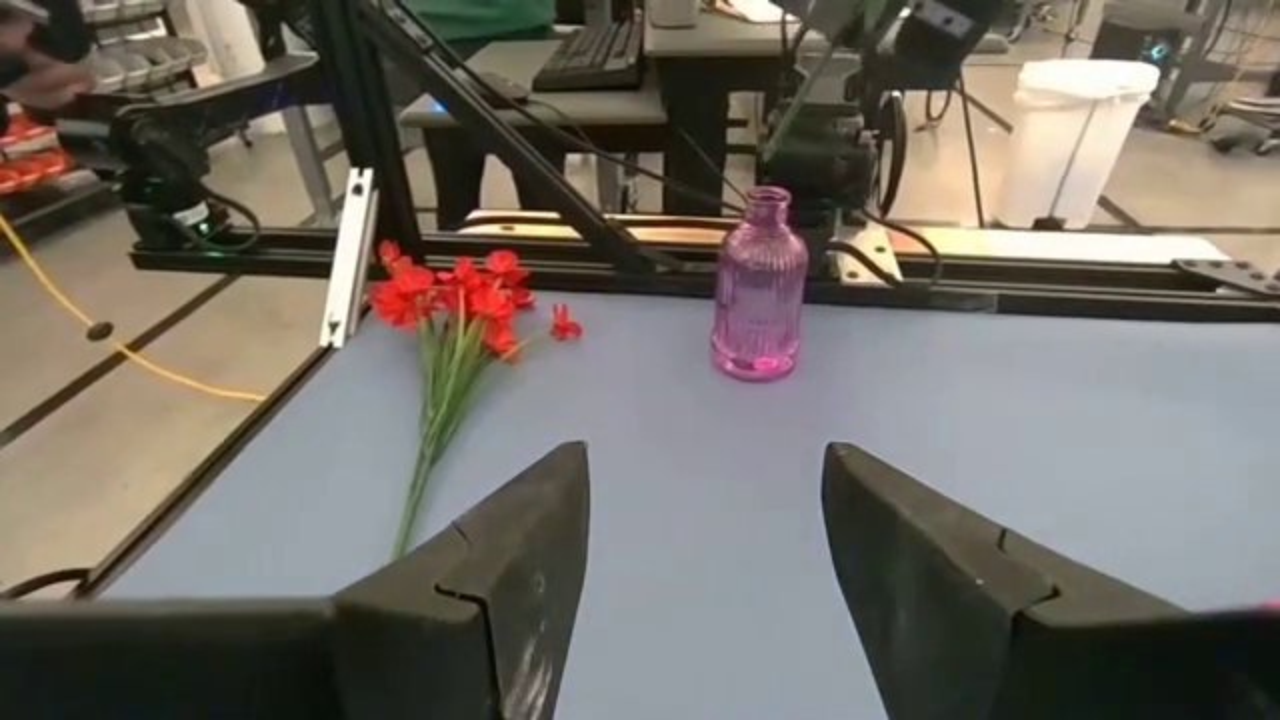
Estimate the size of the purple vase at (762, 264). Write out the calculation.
True size ~ 13.0 cm
Opposite edges: (751, 378), (770, 189)
Size in pixels = sqrt((770 - 751)**2 + (378 - 189)**2) = 190 px
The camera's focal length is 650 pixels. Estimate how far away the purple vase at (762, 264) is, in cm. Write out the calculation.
Distance = focal length * true size / size in pixels = 650 * 13.0 / 190 = 44.5 cm
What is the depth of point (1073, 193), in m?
2.663
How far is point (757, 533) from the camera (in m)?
0.348
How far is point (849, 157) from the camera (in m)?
0.477
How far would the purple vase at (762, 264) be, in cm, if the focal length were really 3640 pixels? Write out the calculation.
Distance = focal length * true size / size in pixels = 3640 * 13.0 / 190 = 249.1 cm
